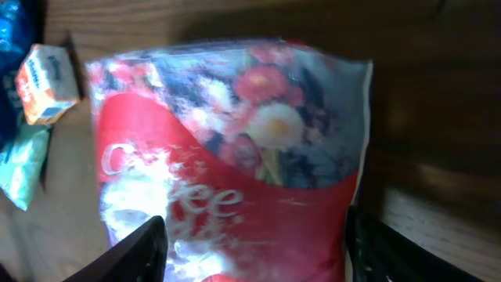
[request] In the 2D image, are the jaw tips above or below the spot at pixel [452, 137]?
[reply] below
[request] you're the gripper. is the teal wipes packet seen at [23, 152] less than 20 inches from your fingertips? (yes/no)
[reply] yes
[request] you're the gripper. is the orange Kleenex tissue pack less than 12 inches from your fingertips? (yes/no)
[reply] yes
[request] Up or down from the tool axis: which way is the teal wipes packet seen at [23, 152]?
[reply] down
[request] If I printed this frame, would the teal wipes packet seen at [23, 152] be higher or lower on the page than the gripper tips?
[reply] higher
